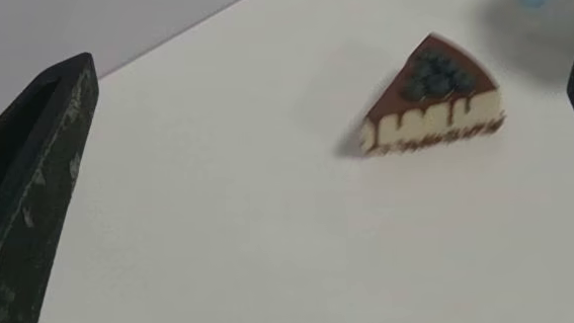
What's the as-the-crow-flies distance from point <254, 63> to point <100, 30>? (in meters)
About 0.13 meters apart.
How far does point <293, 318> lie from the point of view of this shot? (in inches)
16 inches or so.
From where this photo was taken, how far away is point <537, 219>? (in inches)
Close to 16 inches.
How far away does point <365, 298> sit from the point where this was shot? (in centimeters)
Somewhere near 40 centimeters.
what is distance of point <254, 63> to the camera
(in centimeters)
53 centimeters or so.
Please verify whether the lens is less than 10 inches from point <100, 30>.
no
